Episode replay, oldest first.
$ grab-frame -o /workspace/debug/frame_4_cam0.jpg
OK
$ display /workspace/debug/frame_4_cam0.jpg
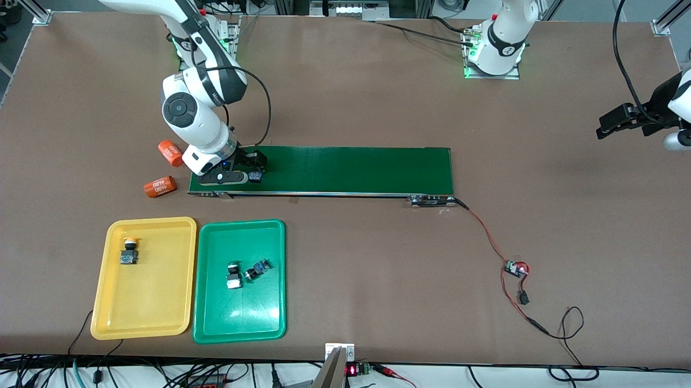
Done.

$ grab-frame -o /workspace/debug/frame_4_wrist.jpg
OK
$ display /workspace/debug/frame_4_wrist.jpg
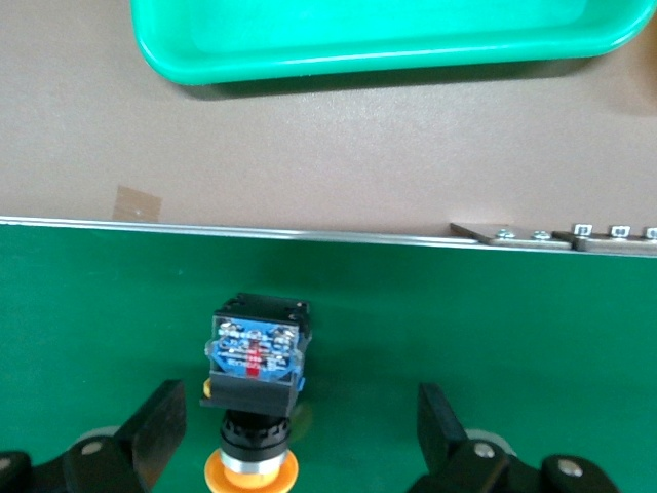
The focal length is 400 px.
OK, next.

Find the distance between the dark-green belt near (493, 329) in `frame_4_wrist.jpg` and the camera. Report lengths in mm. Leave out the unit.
167
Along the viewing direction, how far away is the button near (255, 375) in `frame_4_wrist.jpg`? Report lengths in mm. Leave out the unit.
145
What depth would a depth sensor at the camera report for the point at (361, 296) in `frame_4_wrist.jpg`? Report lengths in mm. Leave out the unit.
170
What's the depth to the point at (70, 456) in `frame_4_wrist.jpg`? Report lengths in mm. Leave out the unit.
101
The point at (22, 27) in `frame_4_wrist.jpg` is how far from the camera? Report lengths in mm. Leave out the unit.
234
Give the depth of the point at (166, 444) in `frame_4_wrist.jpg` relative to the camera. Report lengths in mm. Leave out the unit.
134
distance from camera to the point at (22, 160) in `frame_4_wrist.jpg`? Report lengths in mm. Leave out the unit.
249
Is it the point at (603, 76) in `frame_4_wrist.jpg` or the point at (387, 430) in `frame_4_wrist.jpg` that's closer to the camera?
point at (387, 430) in `frame_4_wrist.jpg`
